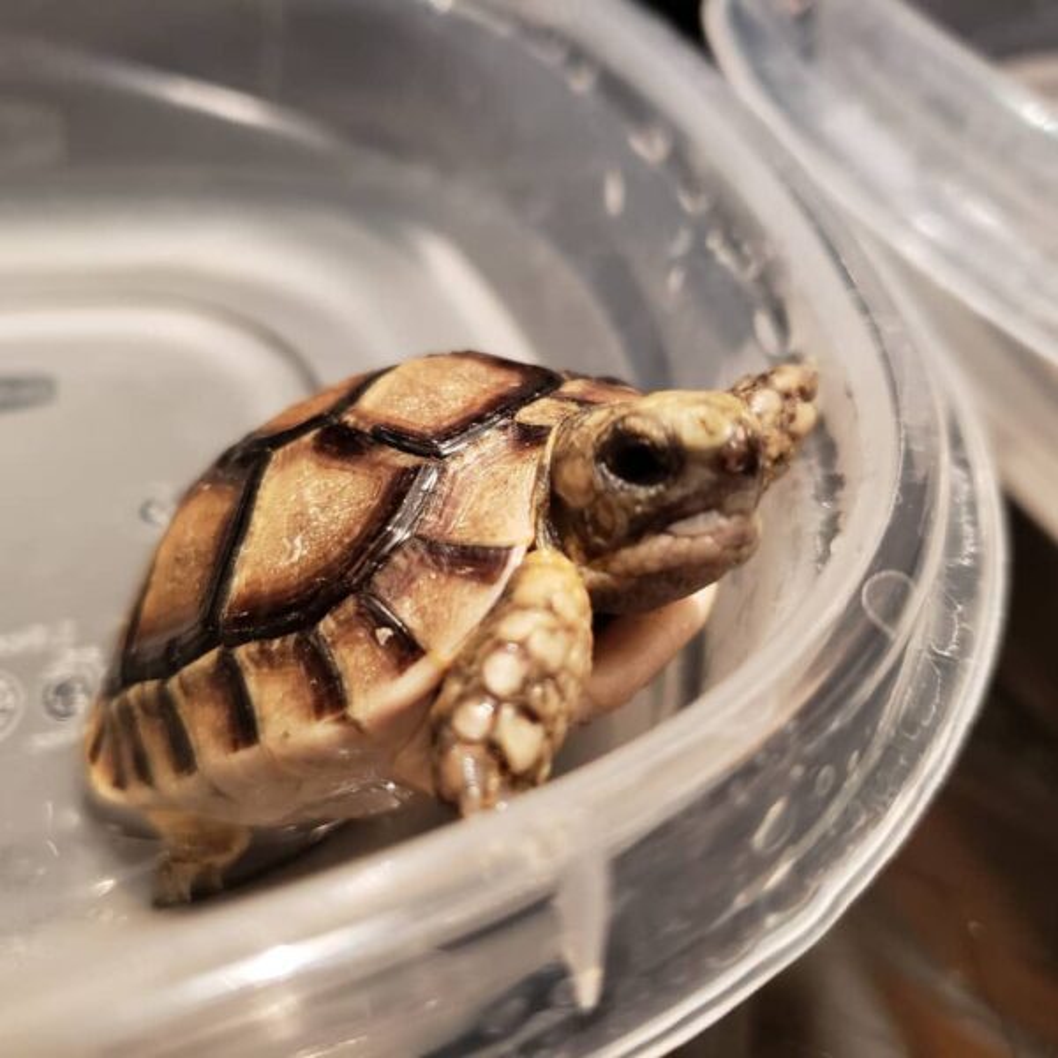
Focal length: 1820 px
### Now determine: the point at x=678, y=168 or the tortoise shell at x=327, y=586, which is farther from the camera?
point at x=678, y=168

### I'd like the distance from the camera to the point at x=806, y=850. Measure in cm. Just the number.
13.8

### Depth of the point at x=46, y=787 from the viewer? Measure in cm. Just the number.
17.4

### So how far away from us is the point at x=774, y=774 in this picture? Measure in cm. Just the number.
13.3

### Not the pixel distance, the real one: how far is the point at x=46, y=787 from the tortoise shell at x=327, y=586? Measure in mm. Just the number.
51

